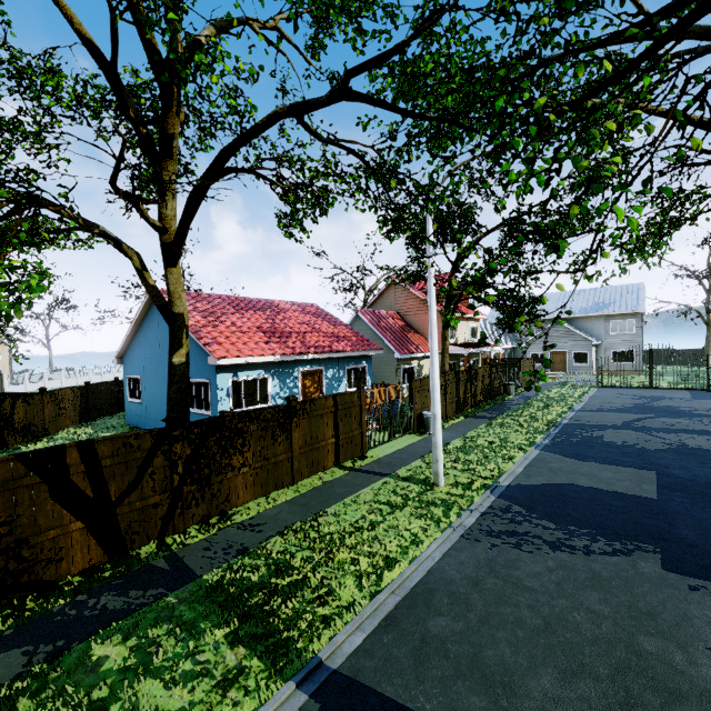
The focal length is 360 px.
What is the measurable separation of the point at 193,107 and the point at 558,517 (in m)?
14.9

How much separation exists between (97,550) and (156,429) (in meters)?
2.39

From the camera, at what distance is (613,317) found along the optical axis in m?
36.4

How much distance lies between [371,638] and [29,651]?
4.80 m

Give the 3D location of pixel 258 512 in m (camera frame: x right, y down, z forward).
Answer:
(-2.43, 3.93, 8.89)

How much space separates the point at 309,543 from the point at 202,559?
2.08 m

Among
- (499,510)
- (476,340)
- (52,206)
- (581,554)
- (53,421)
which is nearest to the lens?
(52,206)

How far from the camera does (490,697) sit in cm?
416

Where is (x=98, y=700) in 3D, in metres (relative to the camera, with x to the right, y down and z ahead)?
(-3.07, 4.12, 4.25)

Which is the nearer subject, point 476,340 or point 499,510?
point 499,510

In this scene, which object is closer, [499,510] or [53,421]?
[499,510]

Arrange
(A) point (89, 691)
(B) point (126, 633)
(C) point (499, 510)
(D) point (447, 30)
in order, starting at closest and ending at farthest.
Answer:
1. (A) point (89, 691)
2. (B) point (126, 633)
3. (C) point (499, 510)
4. (D) point (447, 30)

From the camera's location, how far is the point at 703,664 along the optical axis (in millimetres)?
4449

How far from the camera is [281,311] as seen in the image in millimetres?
20391

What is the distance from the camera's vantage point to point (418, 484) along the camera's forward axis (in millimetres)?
10328

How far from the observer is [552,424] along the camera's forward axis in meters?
17.3

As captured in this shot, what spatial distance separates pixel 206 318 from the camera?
15711 millimetres

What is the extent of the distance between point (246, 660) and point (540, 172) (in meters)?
6.93

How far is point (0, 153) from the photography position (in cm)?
977

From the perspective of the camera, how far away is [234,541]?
757 cm

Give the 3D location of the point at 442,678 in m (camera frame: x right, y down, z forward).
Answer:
(1.08, 4.01, 4.42)

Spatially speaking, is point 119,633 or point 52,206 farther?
point 52,206

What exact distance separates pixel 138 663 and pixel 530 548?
22.4 feet
